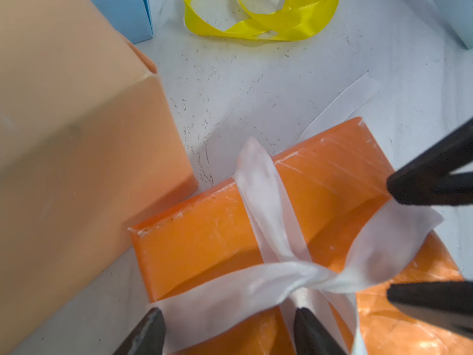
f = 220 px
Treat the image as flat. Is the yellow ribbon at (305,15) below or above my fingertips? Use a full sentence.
In the image, the yellow ribbon at (305,15) is above the fingertips.
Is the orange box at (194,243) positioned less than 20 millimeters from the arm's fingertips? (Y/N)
N
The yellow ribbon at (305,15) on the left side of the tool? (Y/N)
N
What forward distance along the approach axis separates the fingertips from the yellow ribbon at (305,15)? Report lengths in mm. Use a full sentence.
Moving straight along its axis, the tool tip reaches the level of the yellow ribbon at (305,15) after 201 millimeters.
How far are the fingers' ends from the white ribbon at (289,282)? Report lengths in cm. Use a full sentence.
The separation between the fingertips and the white ribbon at (289,282) measures 3.0 centimeters.
